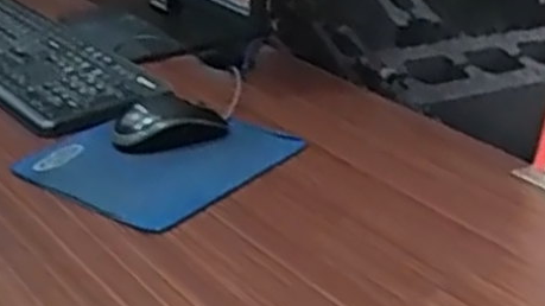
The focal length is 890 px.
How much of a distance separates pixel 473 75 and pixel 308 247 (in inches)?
11.84

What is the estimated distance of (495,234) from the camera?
28.81 inches

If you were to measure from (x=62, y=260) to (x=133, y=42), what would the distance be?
44.9 cm

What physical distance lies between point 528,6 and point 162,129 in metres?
0.345

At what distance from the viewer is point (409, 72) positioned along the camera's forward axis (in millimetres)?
962

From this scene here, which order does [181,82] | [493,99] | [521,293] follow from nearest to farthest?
[521,293] → [493,99] → [181,82]

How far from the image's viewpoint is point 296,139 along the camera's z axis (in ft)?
2.715

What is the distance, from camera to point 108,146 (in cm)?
81.6

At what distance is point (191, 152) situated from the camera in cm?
80.8

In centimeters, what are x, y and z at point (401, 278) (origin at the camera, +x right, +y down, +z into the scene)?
(9.7, 9.5, 66.8)

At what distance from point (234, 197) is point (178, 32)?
35.2 cm

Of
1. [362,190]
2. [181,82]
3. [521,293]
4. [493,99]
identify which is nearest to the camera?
[521,293]

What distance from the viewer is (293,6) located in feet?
3.538

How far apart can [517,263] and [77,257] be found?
340 millimetres

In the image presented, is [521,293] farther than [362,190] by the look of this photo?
No

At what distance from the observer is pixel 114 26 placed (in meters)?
1.057

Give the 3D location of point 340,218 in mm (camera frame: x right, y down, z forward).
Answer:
(55, 54, 721)

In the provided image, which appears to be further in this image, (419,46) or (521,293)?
(419,46)

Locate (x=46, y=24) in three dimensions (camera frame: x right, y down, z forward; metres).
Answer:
(-0.264, -0.150, 1.041)

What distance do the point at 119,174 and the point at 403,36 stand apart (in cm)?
36.2

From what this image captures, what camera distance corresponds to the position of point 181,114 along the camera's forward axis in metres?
0.832

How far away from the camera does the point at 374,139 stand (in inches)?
32.51

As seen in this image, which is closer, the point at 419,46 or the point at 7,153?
the point at 7,153
